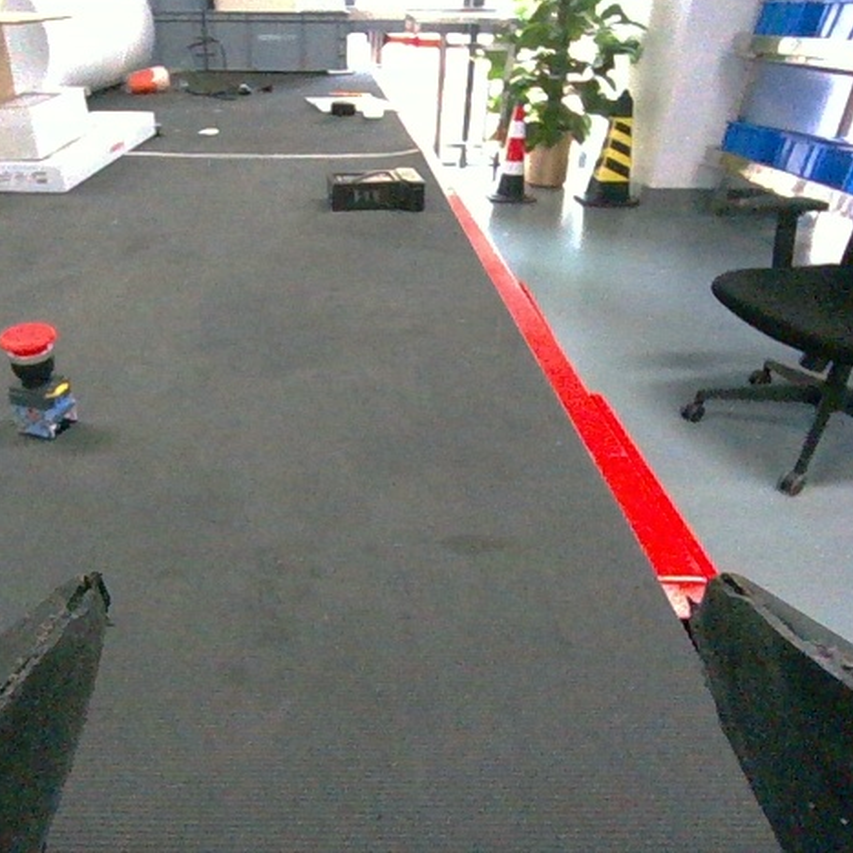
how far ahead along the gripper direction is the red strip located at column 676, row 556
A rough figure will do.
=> Around 0.27 metres forward.
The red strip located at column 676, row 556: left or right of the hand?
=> Hmm, right.
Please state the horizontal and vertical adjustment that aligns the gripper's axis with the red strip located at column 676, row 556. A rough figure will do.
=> Go 0.20 metres right and 0.22 metres down.
